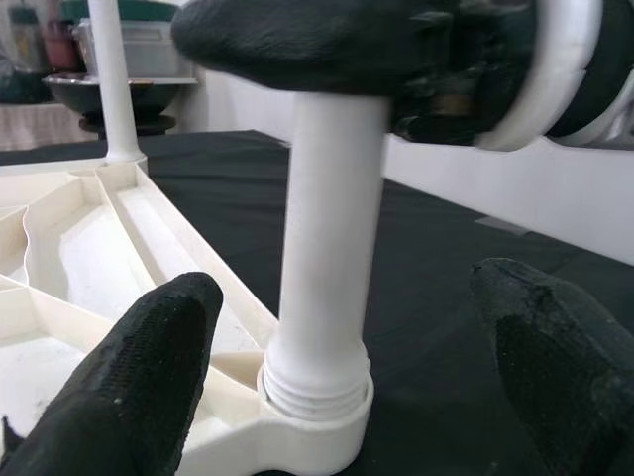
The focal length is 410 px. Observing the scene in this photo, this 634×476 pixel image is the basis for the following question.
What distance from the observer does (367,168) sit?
143mm

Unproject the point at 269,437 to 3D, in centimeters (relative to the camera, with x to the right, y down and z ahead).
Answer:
(-2.2, 8.8, 17.3)

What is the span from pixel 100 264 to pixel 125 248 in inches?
1.25

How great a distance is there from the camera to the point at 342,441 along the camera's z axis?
175 millimetres

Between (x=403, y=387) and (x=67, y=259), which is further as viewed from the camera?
(x=67, y=259)

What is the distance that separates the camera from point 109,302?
10.97 inches

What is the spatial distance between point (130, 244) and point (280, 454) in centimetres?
24.9

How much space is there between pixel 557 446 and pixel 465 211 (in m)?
0.524

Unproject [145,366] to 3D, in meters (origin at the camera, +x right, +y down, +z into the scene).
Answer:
(-0.028, 0.021, 0.064)

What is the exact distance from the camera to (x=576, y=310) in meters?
0.069

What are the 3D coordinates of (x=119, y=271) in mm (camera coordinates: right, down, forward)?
(-162, 31, 321)

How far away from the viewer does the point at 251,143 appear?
0.861 meters

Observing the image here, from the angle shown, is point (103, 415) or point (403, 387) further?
point (403, 387)

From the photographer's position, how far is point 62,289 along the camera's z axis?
28.9 cm

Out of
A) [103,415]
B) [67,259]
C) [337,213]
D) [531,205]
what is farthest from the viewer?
[531,205]

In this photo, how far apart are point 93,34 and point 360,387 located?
0.563 m

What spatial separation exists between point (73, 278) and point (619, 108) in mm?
341

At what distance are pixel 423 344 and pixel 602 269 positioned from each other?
27.3 centimetres

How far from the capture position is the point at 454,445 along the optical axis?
20.3 cm

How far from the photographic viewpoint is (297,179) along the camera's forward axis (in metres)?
0.150

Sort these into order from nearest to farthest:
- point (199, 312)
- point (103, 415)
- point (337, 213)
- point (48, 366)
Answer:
point (103, 415) < point (199, 312) < point (337, 213) < point (48, 366)

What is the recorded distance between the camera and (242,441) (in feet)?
0.549
